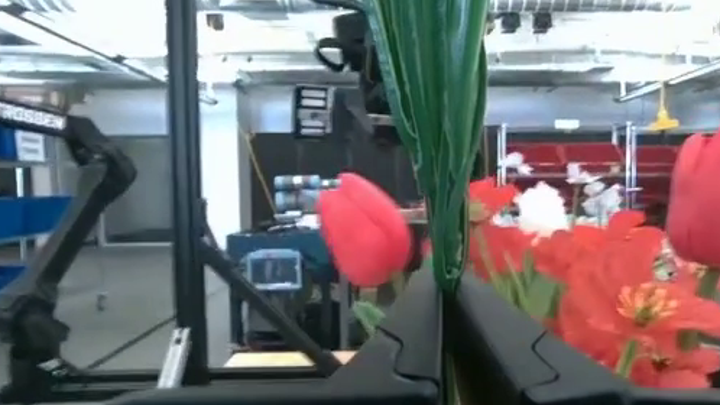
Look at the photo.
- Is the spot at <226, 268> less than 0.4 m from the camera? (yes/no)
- no
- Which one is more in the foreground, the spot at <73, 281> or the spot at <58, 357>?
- the spot at <58, 357>
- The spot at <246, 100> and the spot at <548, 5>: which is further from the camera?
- the spot at <246, 100>
